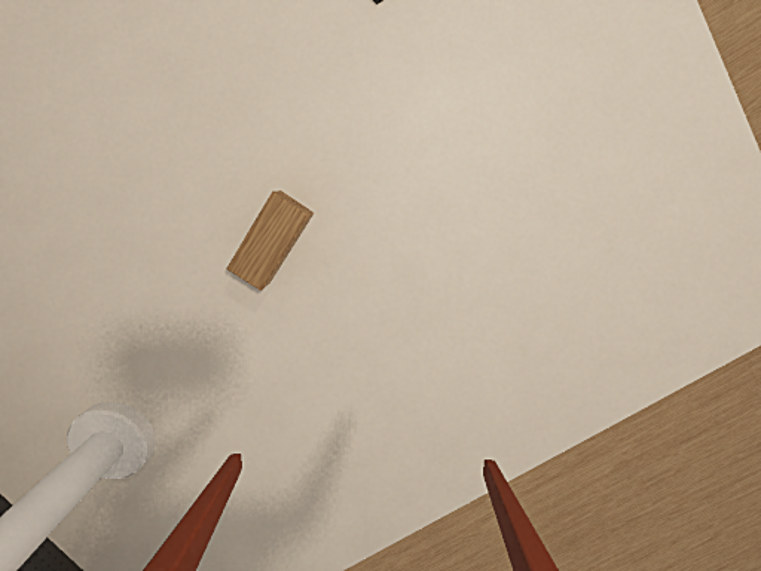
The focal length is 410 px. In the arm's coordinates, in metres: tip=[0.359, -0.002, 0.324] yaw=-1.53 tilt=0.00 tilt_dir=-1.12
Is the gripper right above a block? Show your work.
Block: pixel (269, 240)
Going straight down, the gripper lands at: (374, 285)
Error right in the picture ~ -0.098 m
Error up in the picture ~ 0.051 m
Picture right, in the arm's axes = (cos(yaw), sin(yaw)) = (cos(-1.53), sin(-1.53)) = (0.041, -0.999)
Picture up, in the arm's axes = (-sin(yaw), cos(yaw)) = (0.999, 0.041)
Move = error right * picture right + error up * picture up = -0.098 * (0.041, -0.999) + 0.051 * (0.999, 0.041) = (0.047, 0.100) m
Target = tip + move = (0.359, -0.002) + (0.047, 0.100) = (0.406, 0.098) m
Distance to move = sqrt(0.047**2 + 0.100**2) = 0.110 m
Lined up (within 0.02 m)? 0.110 >= 0.02, so no
